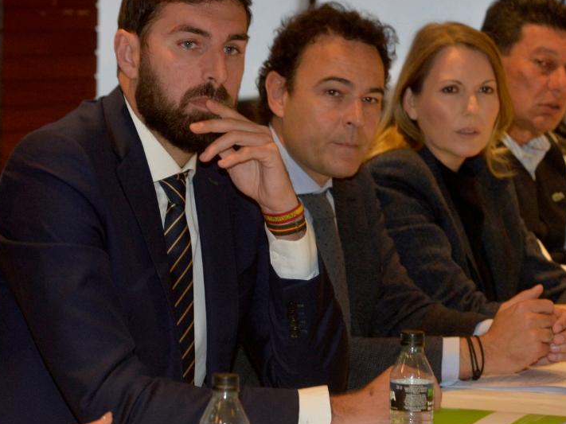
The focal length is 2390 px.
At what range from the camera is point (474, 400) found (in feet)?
16.6

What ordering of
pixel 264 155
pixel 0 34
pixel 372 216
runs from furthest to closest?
pixel 0 34 > pixel 372 216 > pixel 264 155

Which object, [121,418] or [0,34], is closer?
[121,418]

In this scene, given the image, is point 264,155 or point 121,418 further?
point 264,155

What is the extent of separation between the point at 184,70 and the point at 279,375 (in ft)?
2.33

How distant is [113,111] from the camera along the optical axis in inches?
194

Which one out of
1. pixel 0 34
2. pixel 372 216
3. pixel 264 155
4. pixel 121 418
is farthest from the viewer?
pixel 0 34

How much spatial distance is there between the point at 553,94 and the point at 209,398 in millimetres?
4237

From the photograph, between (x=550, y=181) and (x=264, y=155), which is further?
(x=550, y=181)

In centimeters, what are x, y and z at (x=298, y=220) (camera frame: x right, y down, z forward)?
(3, 2, 513)

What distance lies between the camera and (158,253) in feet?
15.5

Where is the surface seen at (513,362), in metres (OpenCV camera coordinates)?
(0.53, 0.34, 5.48)

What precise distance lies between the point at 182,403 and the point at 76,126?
2.87ft

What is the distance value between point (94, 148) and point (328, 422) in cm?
87

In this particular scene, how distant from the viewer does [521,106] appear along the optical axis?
8187 mm

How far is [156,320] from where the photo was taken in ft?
15.5

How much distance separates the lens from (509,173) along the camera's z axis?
7.57 meters

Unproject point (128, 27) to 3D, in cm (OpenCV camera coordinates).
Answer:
(-33, -40, 511)

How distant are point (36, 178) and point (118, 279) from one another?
253 millimetres

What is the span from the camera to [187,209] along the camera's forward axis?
5071 mm

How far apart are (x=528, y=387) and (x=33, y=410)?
1186 mm

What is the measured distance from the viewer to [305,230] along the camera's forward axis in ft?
17.0

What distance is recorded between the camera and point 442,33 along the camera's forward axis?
23.6 feet
